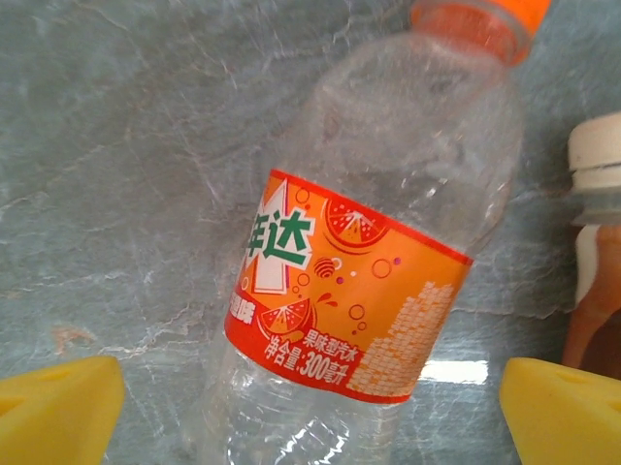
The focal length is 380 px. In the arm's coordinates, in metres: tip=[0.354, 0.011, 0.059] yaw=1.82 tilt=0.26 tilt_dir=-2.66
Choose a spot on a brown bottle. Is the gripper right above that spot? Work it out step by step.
Brown bottle: at (594, 291)
Spot straight below the gripper: (310, 374)
Gap right in the picture: about 0.078 m
Gap up in the picture: about 0.014 m
Picture right, in the arm's axes = (cos(yaw), sin(yaw)) = (cos(1.82), sin(1.82)) = (-0.247, 0.969)
Picture up, in the arm's axes = (-sin(yaw), cos(yaw)) = (-0.969, -0.247)
Move = gap right * picture right + gap up * picture up = 0.078 * (-0.247, 0.969) + 0.014 * (-0.969, -0.247) = (-0.033, 0.072) m
Goal = tip + move = (0.354, 0.011) + (-0.033, 0.072) = (0.321, 0.083) m
Length of the move = sqrt((-0.033)^2 + 0.072^2) = 0.079 m
Lined up (within 0.02 m)? 0.079 >= 0.02, so no
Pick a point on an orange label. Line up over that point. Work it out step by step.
Orange label: at (340, 300)
Spot straight below the gripper: (310, 374)
Gap right in the picture: about 0.007 m
Gap up in the picture: about 0.022 m
Picture right, in the arm's axes = (cos(yaw), sin(yaw)) = (cos(1.82), sin(1.82)) = (-0.247, 0.969)
Picture up, in the arm's axes = (-sin(yaw), cos(yaw)) = (-0.969, -0.247)
Move = gap right * picture right + gap up * picture up = 0.007 * (-0.247, 0.969) + 0.022 * (-0.969, -0.247) = (-0.023, 0.001) m
Goal = tip + move = (0.354, 0.011) + (-0.023, 0.001) = (0.331, 0.012) m
Length of the move = sqrt((-0.023)^2 + 0.001^2) = 0.023 m
Lined up already (within 0.02 m)? 0.023 >= 0.02, so no
